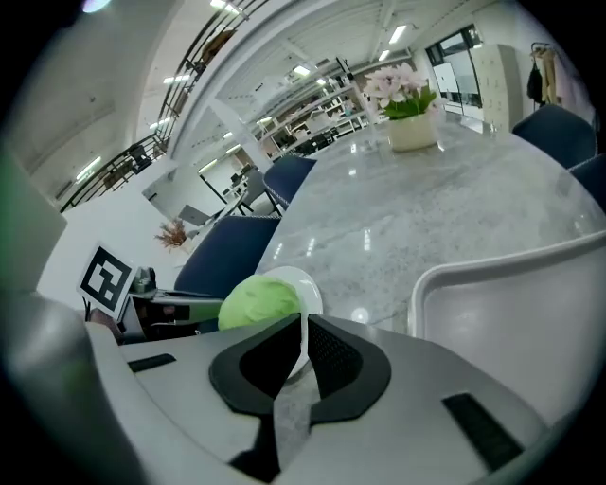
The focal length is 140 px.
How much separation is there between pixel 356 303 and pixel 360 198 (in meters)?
0.190

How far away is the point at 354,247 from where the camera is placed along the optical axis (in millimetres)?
184

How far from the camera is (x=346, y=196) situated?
10.84 inches

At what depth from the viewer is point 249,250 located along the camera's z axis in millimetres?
404

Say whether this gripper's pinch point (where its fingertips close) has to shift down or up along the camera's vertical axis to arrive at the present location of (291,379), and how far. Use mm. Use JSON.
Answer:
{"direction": "down", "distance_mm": 81}

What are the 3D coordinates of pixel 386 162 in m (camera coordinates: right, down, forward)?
(0.194, -0.198, 0.282)

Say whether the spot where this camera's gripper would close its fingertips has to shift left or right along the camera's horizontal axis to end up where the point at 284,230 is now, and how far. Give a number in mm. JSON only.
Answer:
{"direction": "left", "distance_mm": 37}

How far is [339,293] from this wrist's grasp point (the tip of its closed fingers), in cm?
6.6

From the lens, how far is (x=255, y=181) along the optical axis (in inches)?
61.52

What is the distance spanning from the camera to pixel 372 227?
7.40 inches

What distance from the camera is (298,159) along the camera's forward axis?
2.204 feet

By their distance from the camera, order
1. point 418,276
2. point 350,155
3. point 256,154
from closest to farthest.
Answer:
point 418,276 < point 350,155 < point 256,154

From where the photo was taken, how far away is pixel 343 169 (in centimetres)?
37.9

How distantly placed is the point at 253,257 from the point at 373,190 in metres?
0.347

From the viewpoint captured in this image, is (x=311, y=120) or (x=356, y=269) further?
(x=311, y=120)

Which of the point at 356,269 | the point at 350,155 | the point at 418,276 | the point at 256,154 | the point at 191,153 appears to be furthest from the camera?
the point at 191,153

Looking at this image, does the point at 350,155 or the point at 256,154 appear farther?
the point at 256,154

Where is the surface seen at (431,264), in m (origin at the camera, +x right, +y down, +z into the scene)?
(0.127, 0.018, 0.115)

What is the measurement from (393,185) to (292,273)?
0.758 feet

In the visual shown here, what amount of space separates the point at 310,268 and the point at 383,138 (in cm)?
52.6

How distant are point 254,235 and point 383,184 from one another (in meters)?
0.365

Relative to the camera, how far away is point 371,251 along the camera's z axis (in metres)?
0.165

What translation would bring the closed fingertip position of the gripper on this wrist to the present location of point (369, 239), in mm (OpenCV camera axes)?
(93, -63, 72)

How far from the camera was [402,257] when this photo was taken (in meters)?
0.138

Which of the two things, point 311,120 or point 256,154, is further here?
point 256,154

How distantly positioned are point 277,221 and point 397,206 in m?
0.365

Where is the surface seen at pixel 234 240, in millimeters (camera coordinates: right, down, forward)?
(-201, -19, 390)
